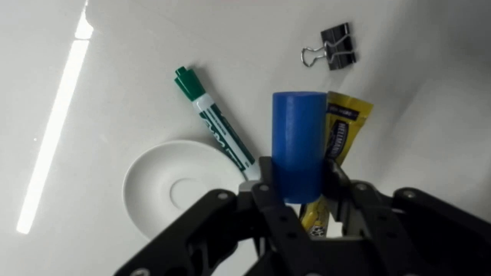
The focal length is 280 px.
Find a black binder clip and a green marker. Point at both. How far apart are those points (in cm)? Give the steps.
Black binder clip: pixel (338, 55), depth: about 22.1 cm
Green marker: pixel (186, 79), depth: about 23.1 cm
Offset across the image: about 12.3 cm
Depth offset = 23.1 - 22.1 = 1.0 cm
Distance = sqrt(offset across the image^2 + depth offset^2) = sqrt(12.3^2 + 1.0^2) = 12.3 cm
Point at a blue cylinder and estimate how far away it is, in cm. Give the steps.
Location: (299, 106)
Edge pixels: (297, 203), (299, 91)
Apparent size = sqrt((299 - 297)^2 + (203 - 91)^2) = 112 px
Real size: about 6.1 cm
Distance from the camera = focal length * real size / apparent size = 280 * 6.1 / 112 = 15.2 cm
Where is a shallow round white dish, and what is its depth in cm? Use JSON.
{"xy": [183, 169], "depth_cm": 26.8}
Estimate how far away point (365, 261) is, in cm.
8.6
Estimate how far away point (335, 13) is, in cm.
21.8
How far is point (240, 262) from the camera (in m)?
0.31
